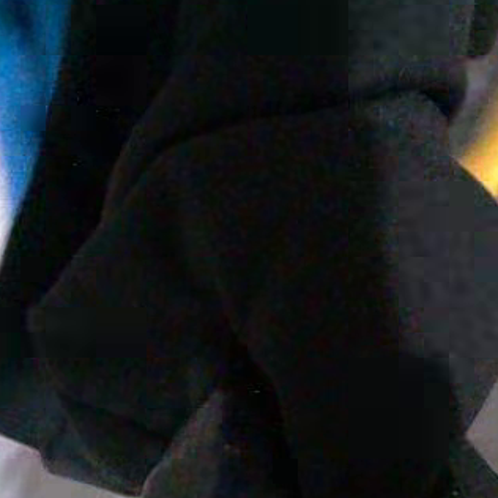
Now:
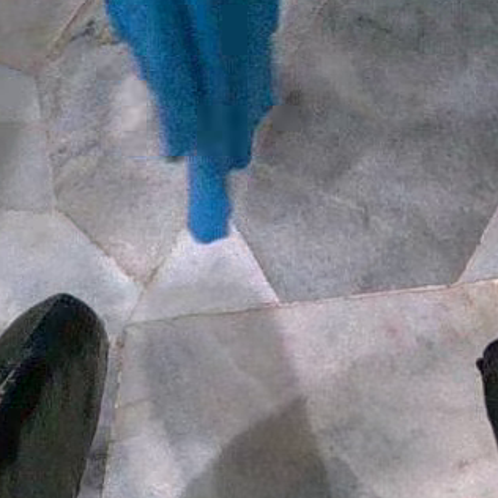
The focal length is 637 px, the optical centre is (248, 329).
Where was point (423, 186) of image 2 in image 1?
hidden
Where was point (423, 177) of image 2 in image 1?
hidden
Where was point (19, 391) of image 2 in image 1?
on the gripper
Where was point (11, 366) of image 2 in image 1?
on the gripper
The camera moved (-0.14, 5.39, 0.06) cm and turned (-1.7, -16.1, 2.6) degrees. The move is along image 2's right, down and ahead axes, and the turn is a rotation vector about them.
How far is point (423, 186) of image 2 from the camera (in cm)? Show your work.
In image 1: hidden, so can't triangulate
Depth ≈ 68.5 cm
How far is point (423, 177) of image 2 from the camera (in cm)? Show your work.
In image 1: hidden, so can't triangulate
Depth ≈ 68.7 cm
